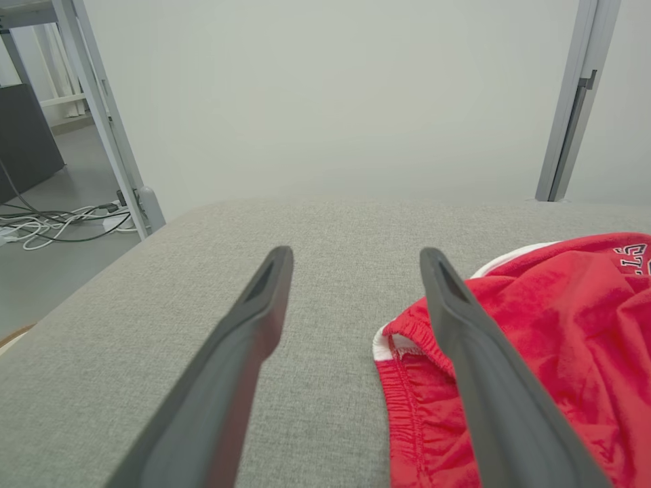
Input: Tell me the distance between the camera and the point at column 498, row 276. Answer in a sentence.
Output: I'd say 22.7 cm.
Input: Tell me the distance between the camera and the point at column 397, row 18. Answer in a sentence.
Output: I'd say 58.7 cm.
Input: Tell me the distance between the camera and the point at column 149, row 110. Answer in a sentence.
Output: I'd say 82.8 cm.
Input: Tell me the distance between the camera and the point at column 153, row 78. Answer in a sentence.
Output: I'd say 78.2 cm.
